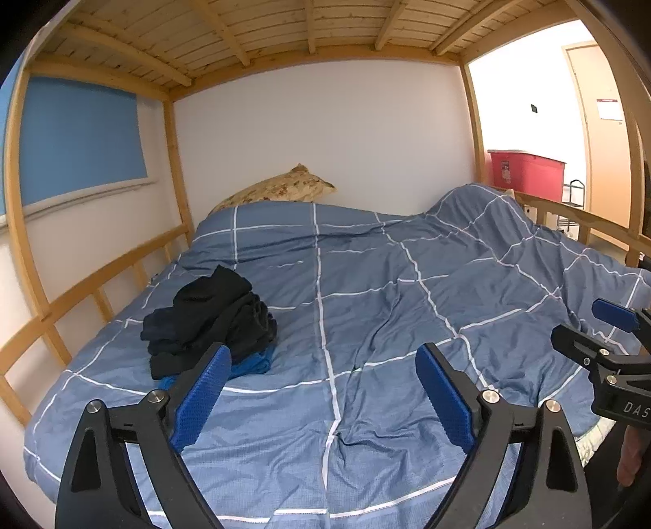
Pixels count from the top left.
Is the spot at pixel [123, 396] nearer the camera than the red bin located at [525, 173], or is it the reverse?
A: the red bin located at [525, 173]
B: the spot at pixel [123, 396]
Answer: B
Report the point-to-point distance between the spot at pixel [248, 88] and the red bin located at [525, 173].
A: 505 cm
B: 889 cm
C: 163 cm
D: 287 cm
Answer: C
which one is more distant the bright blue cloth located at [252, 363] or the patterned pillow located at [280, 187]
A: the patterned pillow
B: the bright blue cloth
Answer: A
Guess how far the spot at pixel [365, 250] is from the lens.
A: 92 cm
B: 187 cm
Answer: A
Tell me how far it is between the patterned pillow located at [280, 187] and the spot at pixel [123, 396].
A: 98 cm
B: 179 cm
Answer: A
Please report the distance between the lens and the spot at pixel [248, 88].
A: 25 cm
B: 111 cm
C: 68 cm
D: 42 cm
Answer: B
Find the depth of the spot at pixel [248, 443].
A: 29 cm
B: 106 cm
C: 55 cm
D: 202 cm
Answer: A
